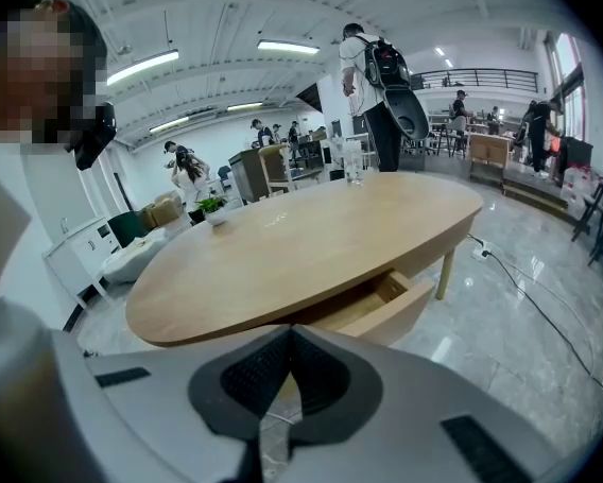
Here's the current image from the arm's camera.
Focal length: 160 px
(1) Work out how far the small plant pot at pixel (213, 217) is from the camera's viewpoint. (in centimeters)
Solution: ~42.1 centimetres
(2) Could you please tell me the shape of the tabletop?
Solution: Oval with rounded ends
(3) Checking: how far is the spot at (348, 237) from my camera right now? (in centimeters)
Solution: ~26.1 centimetres
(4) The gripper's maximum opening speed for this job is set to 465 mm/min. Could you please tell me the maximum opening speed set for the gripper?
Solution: The maximum opening speed is set to 465 mm/min.
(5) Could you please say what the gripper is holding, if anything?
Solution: Nothing, it is empty
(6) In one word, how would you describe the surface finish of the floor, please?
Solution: Shiny
